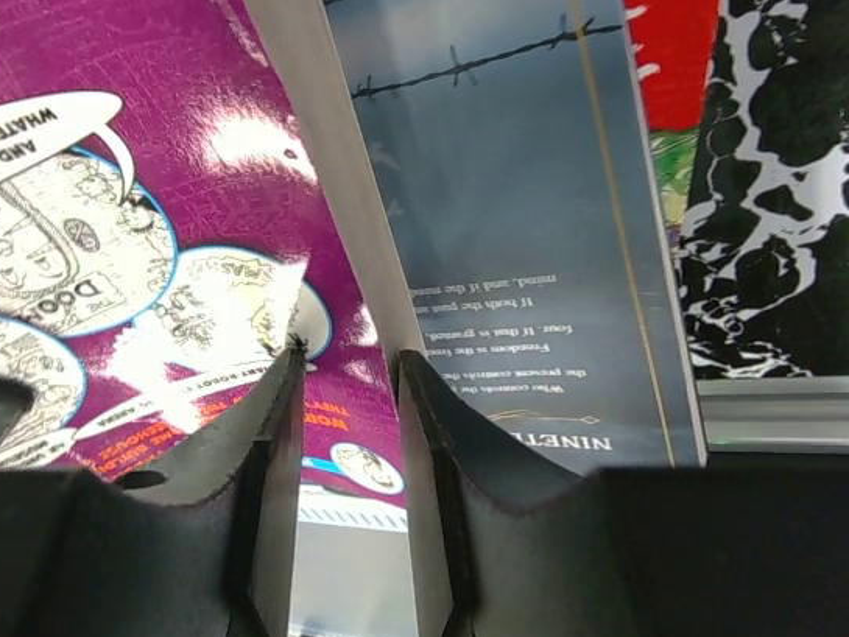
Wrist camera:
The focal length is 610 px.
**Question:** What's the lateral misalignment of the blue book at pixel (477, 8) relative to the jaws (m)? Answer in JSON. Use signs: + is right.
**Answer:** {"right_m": 0.021}

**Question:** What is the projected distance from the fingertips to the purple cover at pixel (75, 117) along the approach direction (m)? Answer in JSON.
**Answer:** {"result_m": 0.006}

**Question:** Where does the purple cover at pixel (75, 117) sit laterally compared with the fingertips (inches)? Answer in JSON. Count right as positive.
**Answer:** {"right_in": -1.8}

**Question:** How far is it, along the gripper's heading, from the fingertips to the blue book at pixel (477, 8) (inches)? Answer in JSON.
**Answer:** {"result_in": 0.6}

